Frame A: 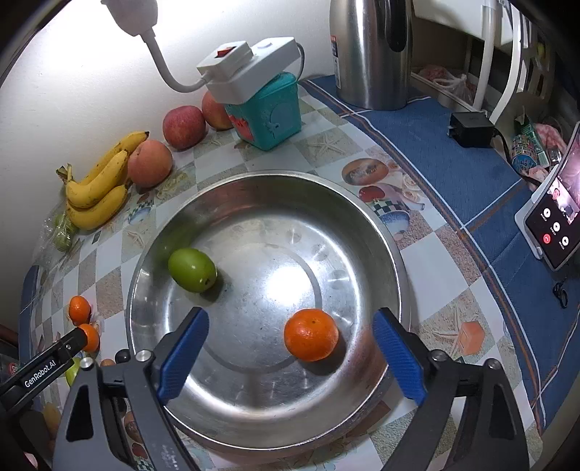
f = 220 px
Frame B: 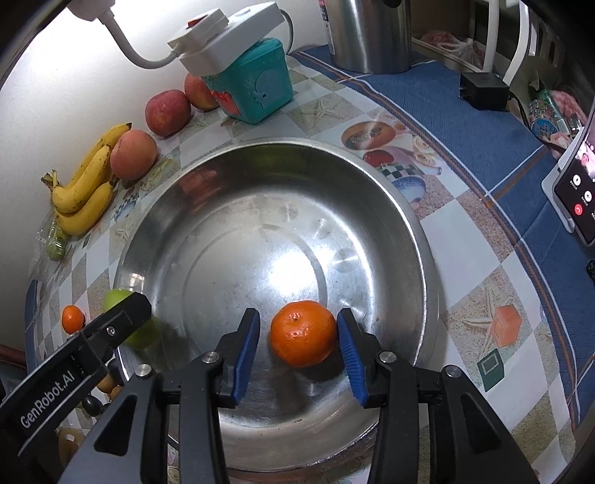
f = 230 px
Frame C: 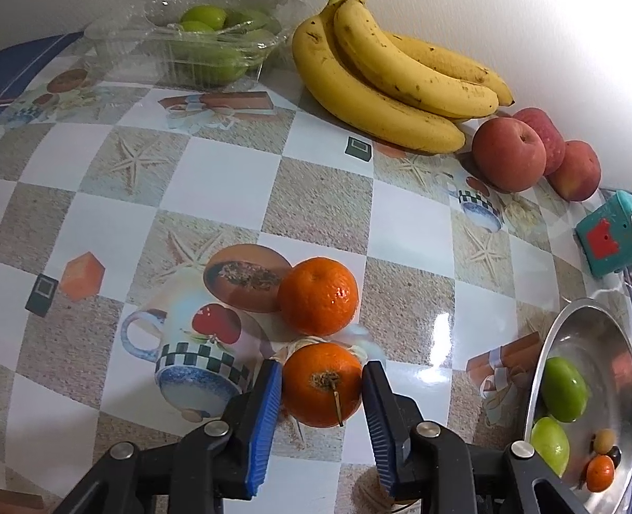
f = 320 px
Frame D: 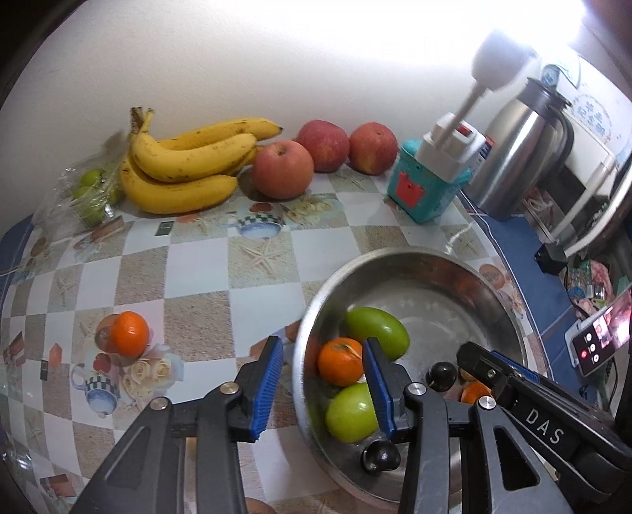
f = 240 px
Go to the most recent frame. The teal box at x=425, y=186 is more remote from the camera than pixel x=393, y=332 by 7.4 cm.
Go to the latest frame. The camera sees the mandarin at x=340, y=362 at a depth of 16.3 cm.
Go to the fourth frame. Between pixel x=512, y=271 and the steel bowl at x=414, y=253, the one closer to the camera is the steel bowl at x=414, y=253.
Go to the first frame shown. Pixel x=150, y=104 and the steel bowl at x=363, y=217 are 41.2 cm apart.
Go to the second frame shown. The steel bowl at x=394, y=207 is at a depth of 11.9 cm.
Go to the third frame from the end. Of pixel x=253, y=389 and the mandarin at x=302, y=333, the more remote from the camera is pixel x=253, y=389.
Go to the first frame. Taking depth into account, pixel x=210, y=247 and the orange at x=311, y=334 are 13.4 cm apart.
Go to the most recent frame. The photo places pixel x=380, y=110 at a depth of 33.1 cm.
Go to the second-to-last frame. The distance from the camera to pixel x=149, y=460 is 6.4 cm.
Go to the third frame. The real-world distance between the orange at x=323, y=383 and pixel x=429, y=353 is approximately 9.6 cm.
